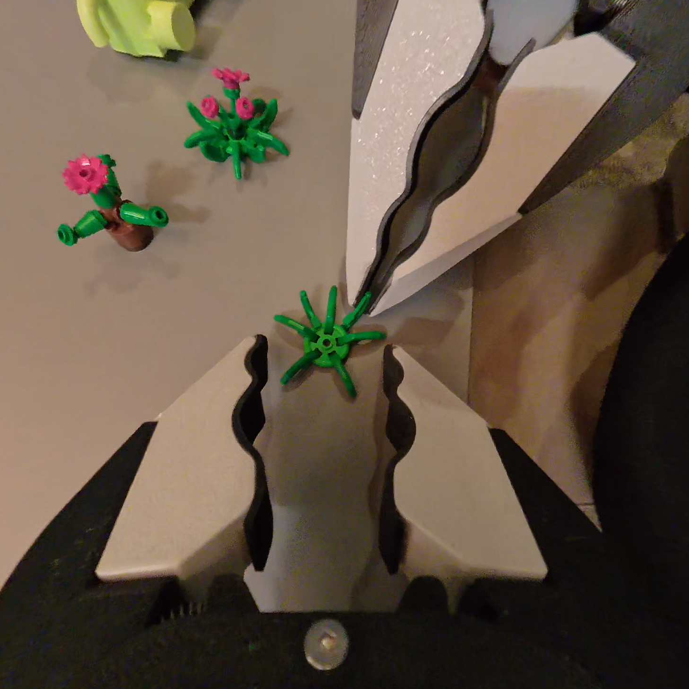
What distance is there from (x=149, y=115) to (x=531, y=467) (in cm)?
21.9

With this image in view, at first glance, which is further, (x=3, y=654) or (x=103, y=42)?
(x=103, y=42)

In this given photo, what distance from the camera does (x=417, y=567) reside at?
68 mm

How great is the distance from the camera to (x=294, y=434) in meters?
0.15

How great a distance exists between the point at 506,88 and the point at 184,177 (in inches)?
5.37

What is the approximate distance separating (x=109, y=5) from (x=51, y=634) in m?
0.24

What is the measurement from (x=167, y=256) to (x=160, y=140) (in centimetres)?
6.0

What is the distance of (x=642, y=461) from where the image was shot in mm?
136

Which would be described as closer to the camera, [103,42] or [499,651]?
[499,651]

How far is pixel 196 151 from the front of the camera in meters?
0.19

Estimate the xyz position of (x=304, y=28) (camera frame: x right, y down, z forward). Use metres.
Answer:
(-0.021, -0.158, 0.214)

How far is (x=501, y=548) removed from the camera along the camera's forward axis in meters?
0.06

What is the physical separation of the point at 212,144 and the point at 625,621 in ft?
0.68

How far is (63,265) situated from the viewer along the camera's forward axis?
6.53 inches

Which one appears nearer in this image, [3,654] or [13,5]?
[3,654]

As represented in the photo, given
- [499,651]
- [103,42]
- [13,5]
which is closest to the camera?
[499,651]

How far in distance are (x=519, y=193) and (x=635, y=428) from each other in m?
0.10

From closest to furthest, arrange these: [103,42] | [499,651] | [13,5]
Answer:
[499,651] → [103,42] → [13,5]

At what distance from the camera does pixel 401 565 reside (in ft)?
0.24

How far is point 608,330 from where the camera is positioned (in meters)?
0.19

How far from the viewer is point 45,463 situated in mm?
140

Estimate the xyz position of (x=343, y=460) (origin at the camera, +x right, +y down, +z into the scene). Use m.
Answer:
(0.000, 0.047, 0.147)

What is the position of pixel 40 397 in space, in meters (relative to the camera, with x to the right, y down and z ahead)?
(-0.122, 0.023, 0.148)
